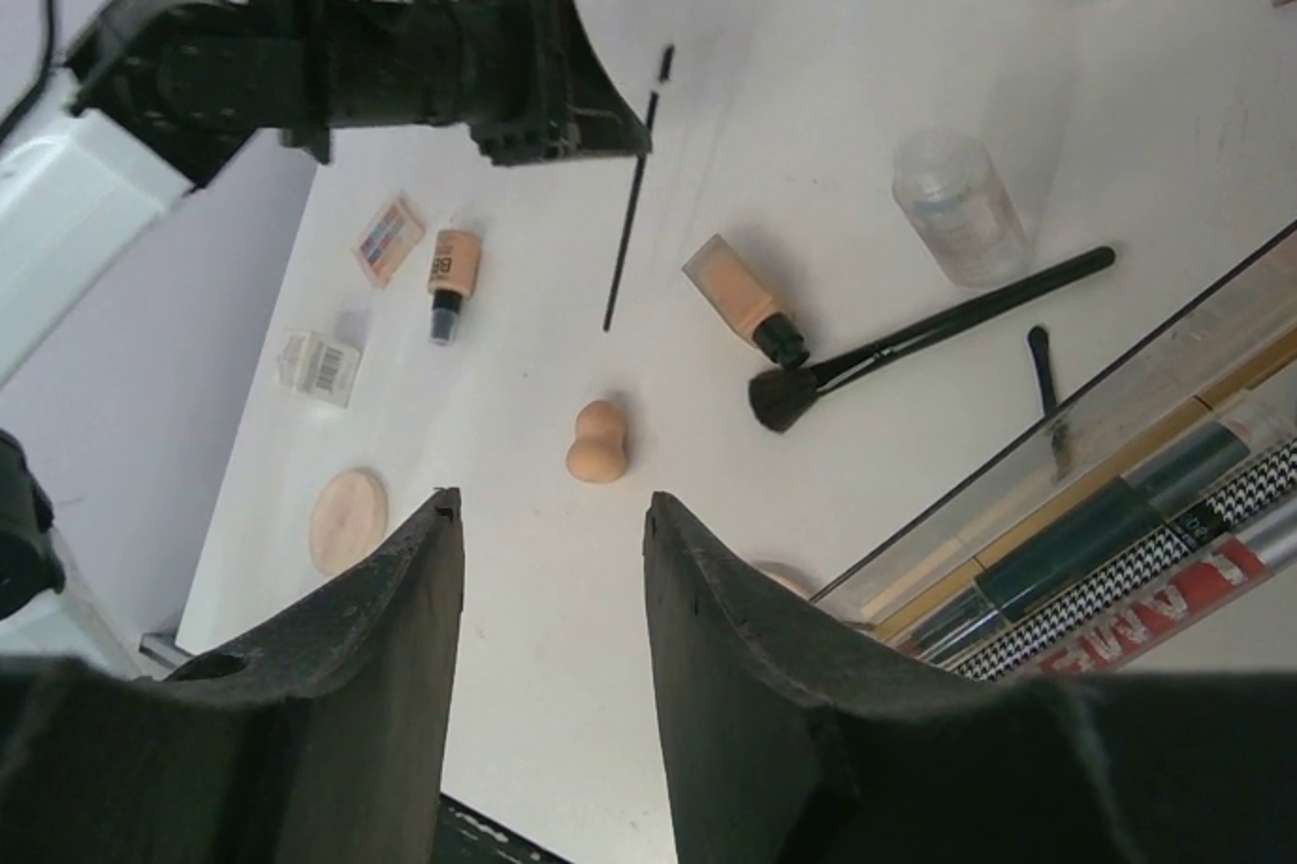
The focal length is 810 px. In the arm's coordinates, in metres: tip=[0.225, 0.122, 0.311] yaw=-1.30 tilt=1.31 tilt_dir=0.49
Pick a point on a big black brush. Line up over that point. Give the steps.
Big black brush: pixel (785, 392)
Where the gripper would land: (978, 616)
Gap right in the image ~ -0.078 m
Gap up in the image ~ 0.126 m
Image right, in the arm's axes = (cos(yaw), sin(yaw)) = (cos(-1.30), sin(-1.30)) = (0.267, -0.964)
Image up, in the arm's axes = (-sin(yaw), cos(yaw)) = (0.964, 0.267)
Move = gap right * image right + gap up * image up = -0.078 * (0.267, -0.964) + 0.126 * (0.964, 0.267) = (0.101, 0.109) m
Target = tip + move = (0.225, 0.122) + (0.101, 0.109) = (0.326, 0.231) m
Length of the move = sqrt(0.101**2 + 0.109**2) = 0.149 m
Lined up before the move (within 0.02 m)? 0.149 >= 0.02, so no
